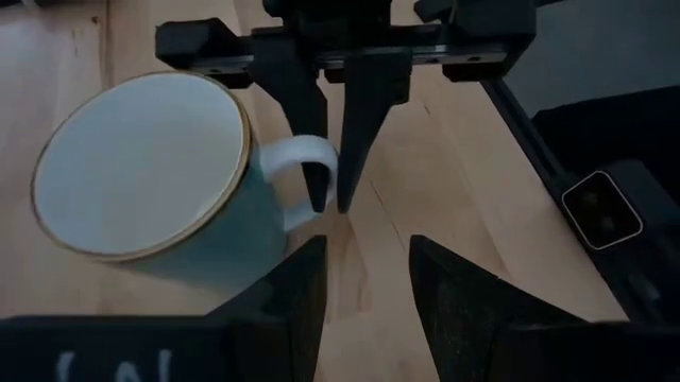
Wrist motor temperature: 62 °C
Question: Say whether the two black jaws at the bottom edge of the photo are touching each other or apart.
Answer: They are apart, with a gap between them.

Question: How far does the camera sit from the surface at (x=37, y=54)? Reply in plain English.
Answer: The surface at (x=37, y=54) sits about 35.2 cm away.

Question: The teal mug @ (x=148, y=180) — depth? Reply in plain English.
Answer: Maybe 13.6 cm.

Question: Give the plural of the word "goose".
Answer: The plural of "goose" is "geese".

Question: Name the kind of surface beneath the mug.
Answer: A light wooden surface

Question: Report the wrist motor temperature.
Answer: 62 °C

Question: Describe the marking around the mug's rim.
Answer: A thin golden-brown line runs around the rim.

